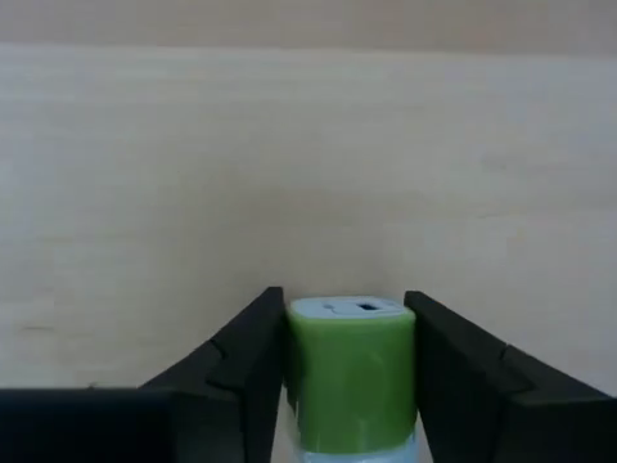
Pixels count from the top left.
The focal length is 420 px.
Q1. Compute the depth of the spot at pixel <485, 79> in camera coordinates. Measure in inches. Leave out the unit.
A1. 4.8

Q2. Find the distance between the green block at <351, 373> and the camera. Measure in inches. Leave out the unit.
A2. 3.2

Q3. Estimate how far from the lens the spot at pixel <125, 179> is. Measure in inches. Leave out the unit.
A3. 3.9

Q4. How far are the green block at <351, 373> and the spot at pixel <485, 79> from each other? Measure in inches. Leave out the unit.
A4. 3.6

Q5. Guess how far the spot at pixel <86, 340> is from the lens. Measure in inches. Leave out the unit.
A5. 3.9

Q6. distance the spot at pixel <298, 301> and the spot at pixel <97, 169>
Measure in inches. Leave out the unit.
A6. 2.3

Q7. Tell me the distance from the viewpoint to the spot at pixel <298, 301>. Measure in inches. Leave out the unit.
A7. 4.0

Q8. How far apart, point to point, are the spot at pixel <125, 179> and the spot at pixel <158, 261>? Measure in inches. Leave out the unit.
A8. 0.8

